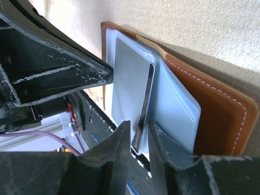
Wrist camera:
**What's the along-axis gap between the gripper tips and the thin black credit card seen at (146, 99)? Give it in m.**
0.006 metres

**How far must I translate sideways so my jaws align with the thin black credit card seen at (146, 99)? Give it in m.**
0.006 metres to the right

